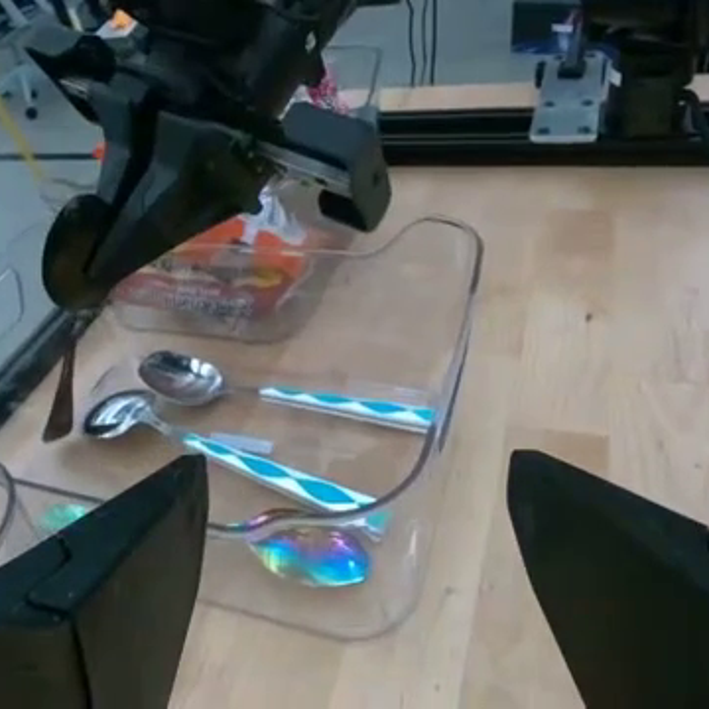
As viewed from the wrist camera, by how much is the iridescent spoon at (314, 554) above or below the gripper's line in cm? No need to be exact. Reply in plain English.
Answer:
The TCP, moving up or down in the tool frame to center on the iridescent spoon at (314, 554), needs to go 13 centimeters down.
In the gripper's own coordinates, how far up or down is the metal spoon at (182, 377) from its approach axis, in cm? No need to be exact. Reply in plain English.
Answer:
The TCP, moving up or down in the gripper's own frame to center on the metal spoon at (182, 377), needs to go 8 centimeters down.
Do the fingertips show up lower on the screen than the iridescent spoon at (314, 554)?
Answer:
No.
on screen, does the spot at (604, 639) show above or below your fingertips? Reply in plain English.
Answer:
In the photo, the spot at (604, 639) is below the fingertips.
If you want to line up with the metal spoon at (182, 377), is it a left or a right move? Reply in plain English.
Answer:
Relative to my fingers, the metal spoon at (182, 377) is on my left.
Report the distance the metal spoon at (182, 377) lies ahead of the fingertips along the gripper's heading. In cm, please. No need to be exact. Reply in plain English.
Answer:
The forward offset of the metal spoon at (182, 377) from the gripper's fingertips along the gripper's axis is 25 centimeters.
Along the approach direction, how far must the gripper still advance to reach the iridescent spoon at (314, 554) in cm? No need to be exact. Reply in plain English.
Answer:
Moving straight along its axis, the tool tip reaches the level of the iridescent spoon at (314, 554) after 15 centimeters.
